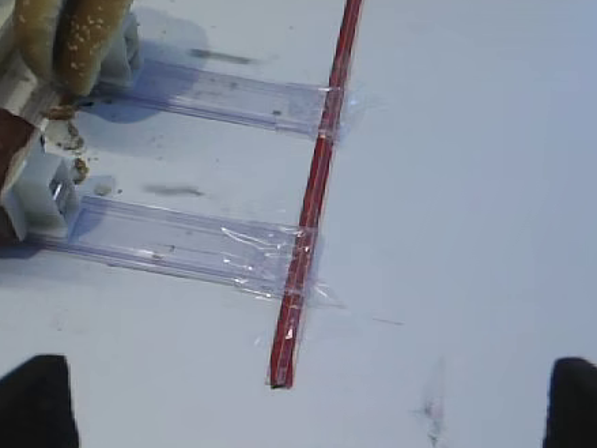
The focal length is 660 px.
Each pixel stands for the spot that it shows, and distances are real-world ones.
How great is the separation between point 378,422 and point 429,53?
9.66 inches

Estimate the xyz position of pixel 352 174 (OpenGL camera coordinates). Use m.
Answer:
(0.030, 0.027, -0.361)

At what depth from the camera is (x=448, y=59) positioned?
0.423 m

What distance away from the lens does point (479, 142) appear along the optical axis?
0.383 metres

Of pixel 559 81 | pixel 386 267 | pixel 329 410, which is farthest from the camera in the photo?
pixel 559 81

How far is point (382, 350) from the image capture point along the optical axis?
0.301m

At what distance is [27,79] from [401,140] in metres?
0.214

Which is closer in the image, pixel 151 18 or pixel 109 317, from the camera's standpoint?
pixel 109 317

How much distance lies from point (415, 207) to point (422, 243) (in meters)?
0.023

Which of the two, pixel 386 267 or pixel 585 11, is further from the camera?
pixel 585 11

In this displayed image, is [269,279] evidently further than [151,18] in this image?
No

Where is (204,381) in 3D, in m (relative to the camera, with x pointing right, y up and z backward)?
(-0.040, -0.067, -0.285)

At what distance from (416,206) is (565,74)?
0.514 feet

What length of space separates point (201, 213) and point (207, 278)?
38 mm

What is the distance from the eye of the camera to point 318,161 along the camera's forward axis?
36.4 centimetres

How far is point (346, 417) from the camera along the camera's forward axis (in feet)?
0.926

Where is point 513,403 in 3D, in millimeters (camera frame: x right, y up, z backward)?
(95, -79, -293)

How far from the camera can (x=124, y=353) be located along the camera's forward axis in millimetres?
291

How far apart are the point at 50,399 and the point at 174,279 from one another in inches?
8.11

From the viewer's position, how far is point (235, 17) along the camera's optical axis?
0.431 meters

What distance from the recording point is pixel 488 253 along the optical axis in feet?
1.108

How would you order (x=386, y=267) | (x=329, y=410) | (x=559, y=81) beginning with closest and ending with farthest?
(x=329, y=410), (x=386, y=267), (x=559, y=81)

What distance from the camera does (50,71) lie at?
338 millimetres
